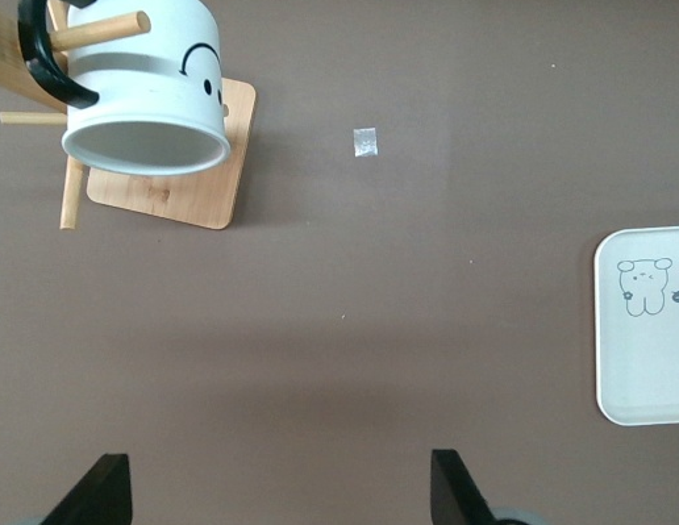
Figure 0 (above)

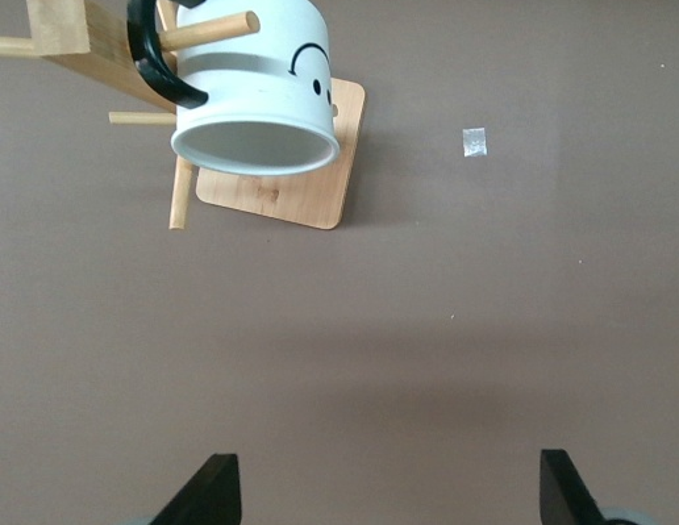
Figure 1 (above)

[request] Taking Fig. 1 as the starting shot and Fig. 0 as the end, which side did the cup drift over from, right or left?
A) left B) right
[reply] B
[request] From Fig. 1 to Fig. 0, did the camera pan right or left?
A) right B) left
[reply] A
